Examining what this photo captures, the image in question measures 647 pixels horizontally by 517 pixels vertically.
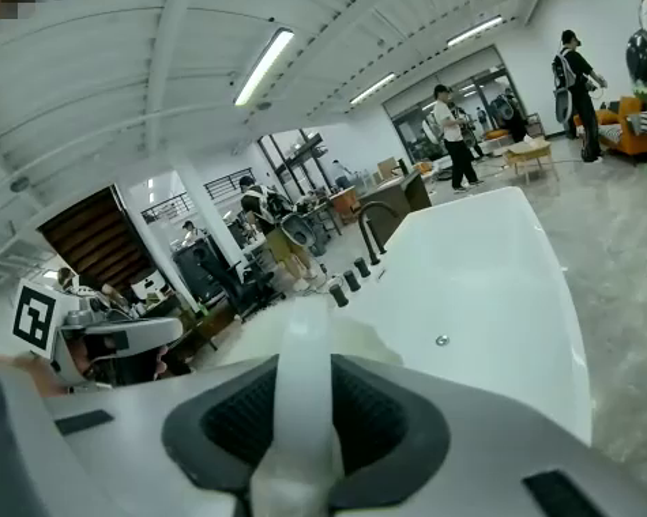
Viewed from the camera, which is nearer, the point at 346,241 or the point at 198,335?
the point at 198,335

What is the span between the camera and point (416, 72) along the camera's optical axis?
12.076 ft

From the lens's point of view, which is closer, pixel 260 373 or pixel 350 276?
pixel 260 373

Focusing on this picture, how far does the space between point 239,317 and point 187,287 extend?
0.901 meters

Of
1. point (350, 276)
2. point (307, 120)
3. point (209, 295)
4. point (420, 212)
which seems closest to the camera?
point (350, 276)

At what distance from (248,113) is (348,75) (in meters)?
2.061

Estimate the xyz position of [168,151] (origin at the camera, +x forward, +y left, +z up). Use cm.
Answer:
(225.9, 216.8, 150.2)

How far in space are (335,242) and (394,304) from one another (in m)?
2.914

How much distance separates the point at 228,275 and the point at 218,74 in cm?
233.9

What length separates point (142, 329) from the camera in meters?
0.165

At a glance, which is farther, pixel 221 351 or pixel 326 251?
pixel 326 251

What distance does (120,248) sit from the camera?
253.0 centimetres

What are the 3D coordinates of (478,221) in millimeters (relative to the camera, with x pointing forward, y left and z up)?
(1056, -919, 216)

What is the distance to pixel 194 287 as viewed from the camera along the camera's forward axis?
8.777ft

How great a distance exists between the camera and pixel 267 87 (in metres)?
2.498

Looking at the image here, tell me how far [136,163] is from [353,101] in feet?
14.103

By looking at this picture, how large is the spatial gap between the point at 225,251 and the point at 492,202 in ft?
9.585

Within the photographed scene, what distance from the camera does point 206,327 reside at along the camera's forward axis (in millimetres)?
2451

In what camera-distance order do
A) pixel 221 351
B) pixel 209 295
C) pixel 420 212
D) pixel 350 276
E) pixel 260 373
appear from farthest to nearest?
1. pixel 209 295
2. pixel 221 351
3. pixel 420 212
4. pixel 350 276
5. pixel 260 373

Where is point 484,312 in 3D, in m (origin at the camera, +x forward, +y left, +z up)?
(0.871, -0.797, -0.268)

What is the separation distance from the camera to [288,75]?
2.350 meters

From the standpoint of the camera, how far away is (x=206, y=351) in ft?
7.350

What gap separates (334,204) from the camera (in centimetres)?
454.4
